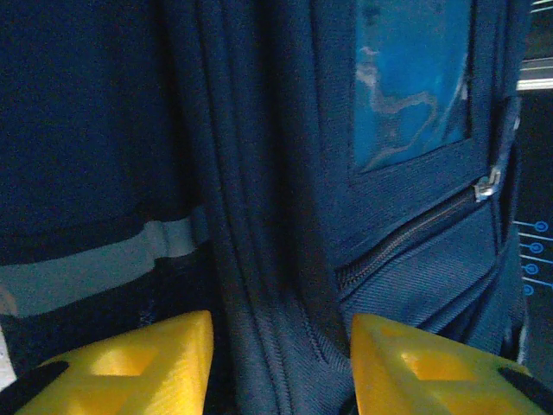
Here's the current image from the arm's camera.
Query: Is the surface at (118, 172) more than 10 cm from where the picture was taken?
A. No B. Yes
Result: A.
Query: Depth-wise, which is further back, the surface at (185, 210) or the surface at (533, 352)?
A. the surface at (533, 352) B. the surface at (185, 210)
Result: A.
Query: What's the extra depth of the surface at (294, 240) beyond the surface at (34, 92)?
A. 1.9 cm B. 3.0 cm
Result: B.
